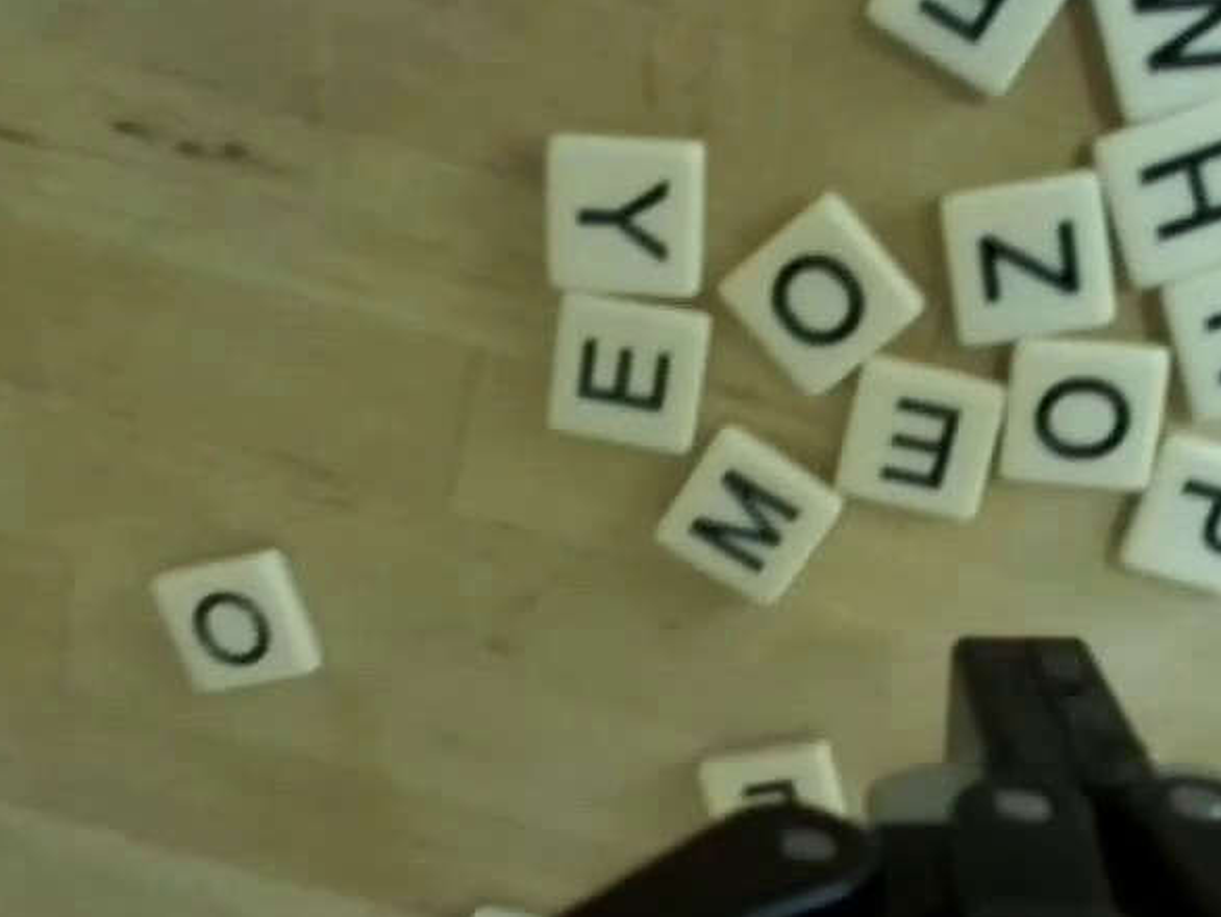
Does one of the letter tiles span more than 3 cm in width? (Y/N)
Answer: N
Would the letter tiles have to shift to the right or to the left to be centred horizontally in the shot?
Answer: Left
